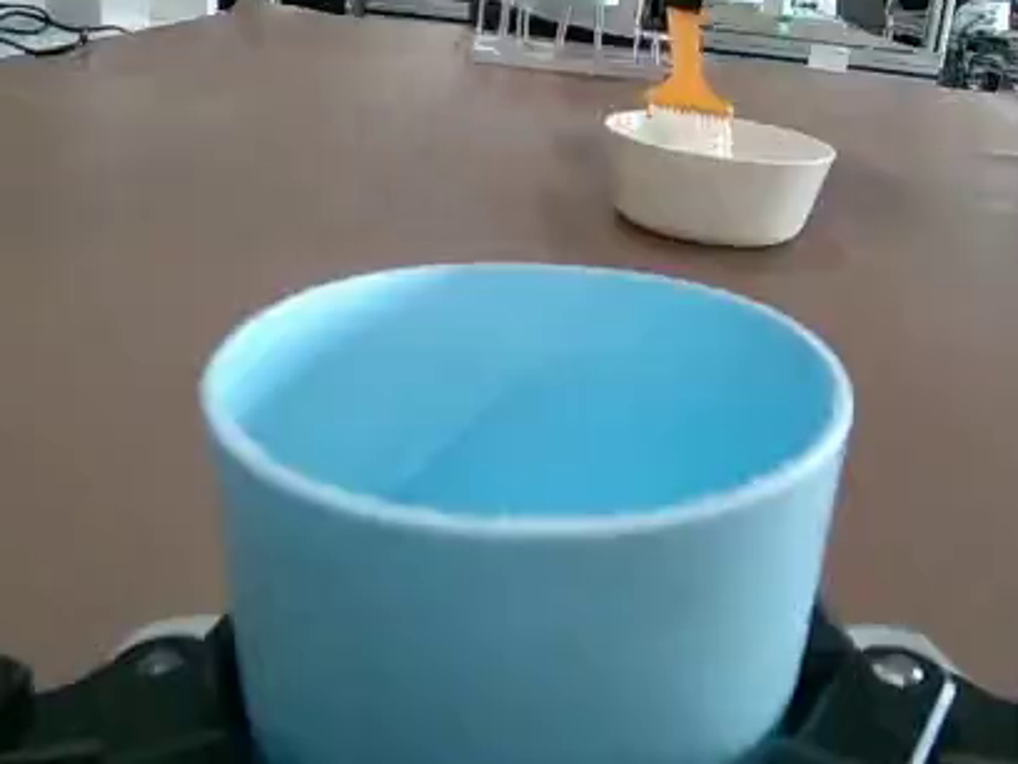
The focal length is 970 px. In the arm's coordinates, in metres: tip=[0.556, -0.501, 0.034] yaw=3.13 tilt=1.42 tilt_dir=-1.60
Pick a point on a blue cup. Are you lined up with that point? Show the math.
Blue cup: at (530, 498)
Where the gripper would land if it went straight down: (528, 745)
Error right in the image ≈ -0.003 m
Error up in the image ≈ -0.013 m (measured in the arm's xy plane; from this camera angle, the point appears above the landing spot)
Image right, in the arm's axes = (cos(yaw), sin(yaw)) = (cos(3.13), sin(3.13)) = (-1.000, 0.012)
Image up, in the arm's axes = (-sin(yaw), cos(yaw)) = (-0.012, -1.000)
Move = error right × image right + error up × image up = -0.003 × (-1.000, 0.012) + (-0.013) × (-0.012, -1.000) = (0.003, 0.013) m
Target = tip + move = (0.556, -0.501) + (0.003, 0.013) = (0.559, -0.488) m
Distance to move = √(0.003² + 0.013²) = 0.013 m
Lined up (within 0.02 m)? 0.013 < 0.02, so yes
